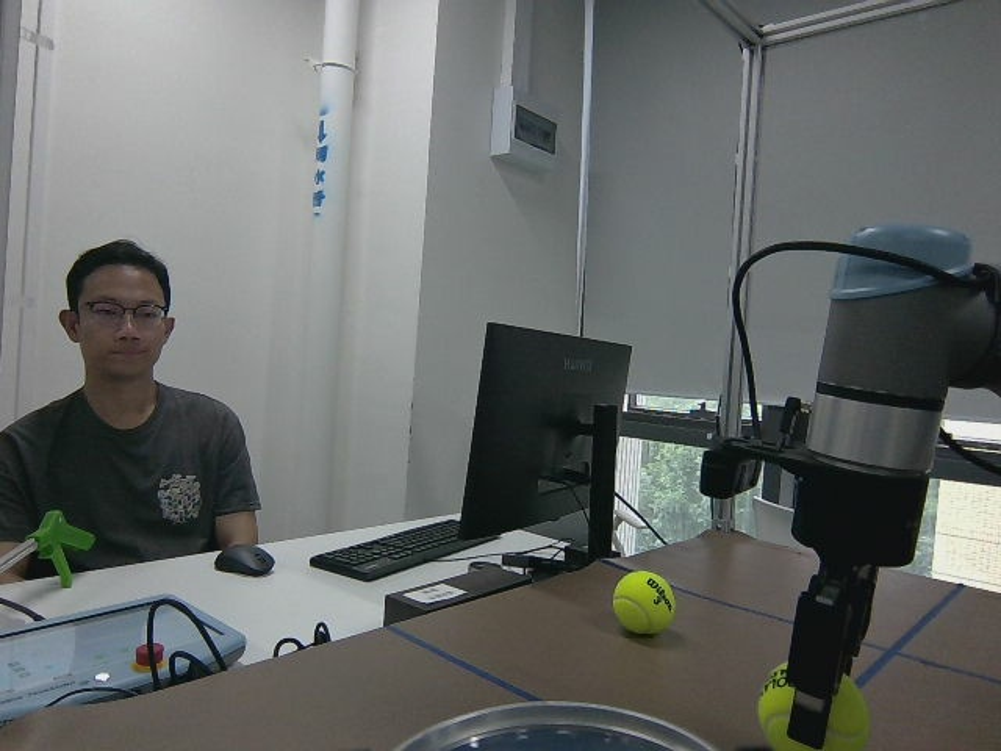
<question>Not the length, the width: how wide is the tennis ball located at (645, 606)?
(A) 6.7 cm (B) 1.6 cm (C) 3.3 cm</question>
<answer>(A) 6.7 cm</answer>
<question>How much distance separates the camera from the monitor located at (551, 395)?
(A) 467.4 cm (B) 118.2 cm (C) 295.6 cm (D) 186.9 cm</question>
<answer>(B) 118.2 cm</answer>
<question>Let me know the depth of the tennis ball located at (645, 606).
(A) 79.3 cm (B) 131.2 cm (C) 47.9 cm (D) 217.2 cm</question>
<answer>(A) 79.3 cm</answer>
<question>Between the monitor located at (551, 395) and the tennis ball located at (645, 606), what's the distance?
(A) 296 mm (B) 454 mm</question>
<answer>(B) 454 mm</answer>
